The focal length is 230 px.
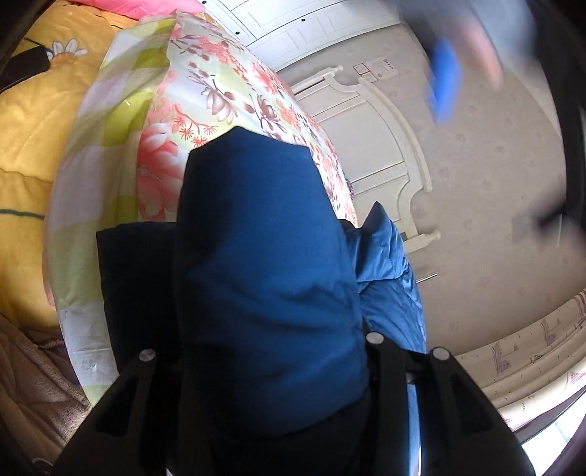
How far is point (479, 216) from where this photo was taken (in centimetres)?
100.0

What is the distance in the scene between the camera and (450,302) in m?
1.036

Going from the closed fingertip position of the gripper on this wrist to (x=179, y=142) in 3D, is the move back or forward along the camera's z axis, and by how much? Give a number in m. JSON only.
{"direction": "forward", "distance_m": 0.022}

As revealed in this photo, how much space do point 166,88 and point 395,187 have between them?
1.299 metres

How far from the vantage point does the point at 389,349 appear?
7.1cm

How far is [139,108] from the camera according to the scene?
12.3 cm

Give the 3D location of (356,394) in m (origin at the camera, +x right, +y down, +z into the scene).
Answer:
(0.021, 0.049, 0.058)

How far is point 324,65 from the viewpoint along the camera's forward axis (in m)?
1.540

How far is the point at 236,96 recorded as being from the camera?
8.99 inches

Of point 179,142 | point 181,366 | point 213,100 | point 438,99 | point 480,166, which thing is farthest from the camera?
point 480,166

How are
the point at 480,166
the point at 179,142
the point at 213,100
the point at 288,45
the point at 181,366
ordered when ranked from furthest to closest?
the point at 288,45 > the point at 480,166 > the point at 213,100 > the point at 179,142 > the point at 181,366

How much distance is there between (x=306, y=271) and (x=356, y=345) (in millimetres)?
32

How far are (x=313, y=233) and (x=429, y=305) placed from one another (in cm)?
133.4

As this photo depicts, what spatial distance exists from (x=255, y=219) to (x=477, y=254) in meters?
1.433

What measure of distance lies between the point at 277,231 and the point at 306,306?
0.025 m

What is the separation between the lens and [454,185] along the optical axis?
1.084 metres

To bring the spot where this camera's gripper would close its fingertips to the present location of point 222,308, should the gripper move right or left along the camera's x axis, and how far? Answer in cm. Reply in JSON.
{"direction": "left", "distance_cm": 2.0}

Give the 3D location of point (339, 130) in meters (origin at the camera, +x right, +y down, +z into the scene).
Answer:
(0.324, -0.755, 1.391)

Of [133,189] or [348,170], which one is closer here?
[133,189]

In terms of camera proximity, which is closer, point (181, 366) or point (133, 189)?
point (181, 366)

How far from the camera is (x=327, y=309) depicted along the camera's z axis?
0.071 metres

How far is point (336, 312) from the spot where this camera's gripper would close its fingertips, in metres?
0.060

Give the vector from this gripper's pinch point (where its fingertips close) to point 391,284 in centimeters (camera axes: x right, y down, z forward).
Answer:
(7.6, -0.3, 3.2)

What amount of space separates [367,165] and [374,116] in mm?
382

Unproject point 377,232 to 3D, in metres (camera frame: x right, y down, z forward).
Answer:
(0.066, -0.007, 0.167)

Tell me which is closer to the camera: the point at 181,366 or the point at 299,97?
the point at 181,366

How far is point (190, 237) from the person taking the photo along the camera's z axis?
0.068 meters
